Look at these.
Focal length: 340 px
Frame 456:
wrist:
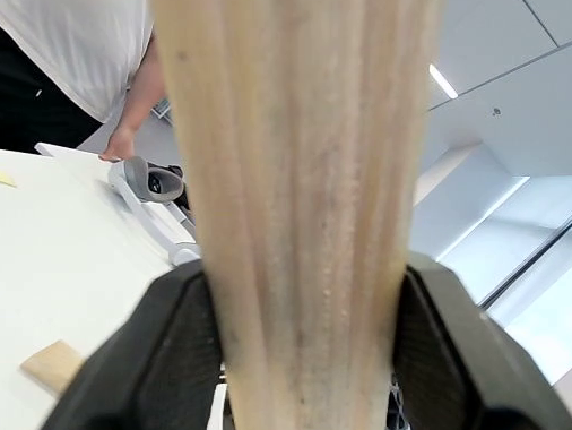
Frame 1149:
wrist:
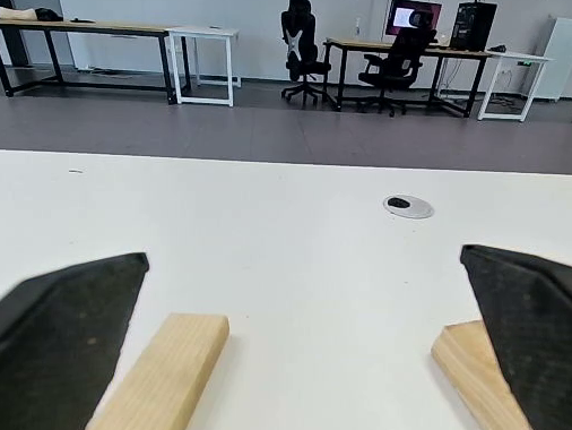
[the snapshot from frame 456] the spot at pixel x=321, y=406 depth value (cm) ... 8.1
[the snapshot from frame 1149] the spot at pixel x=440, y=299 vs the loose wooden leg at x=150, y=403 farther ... spot at pixel x=440, y=299
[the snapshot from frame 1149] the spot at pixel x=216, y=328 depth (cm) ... 20.8
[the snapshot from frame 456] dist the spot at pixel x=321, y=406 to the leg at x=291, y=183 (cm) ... 5.7
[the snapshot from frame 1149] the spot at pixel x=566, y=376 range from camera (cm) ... 5.8
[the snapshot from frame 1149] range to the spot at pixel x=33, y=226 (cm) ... 33.3
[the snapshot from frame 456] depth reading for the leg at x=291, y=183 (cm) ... 6.3
